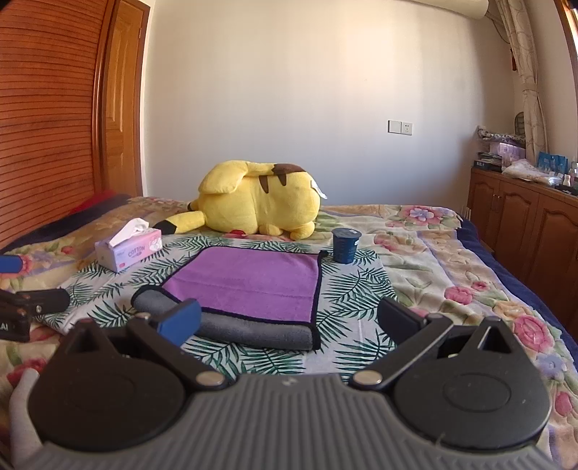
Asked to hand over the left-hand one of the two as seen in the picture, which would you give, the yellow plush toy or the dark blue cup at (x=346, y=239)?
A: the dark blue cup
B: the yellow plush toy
B
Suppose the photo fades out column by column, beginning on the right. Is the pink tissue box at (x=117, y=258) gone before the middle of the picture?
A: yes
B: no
B
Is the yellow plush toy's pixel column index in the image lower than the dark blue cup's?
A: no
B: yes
B
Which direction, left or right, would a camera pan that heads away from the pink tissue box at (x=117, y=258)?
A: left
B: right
B
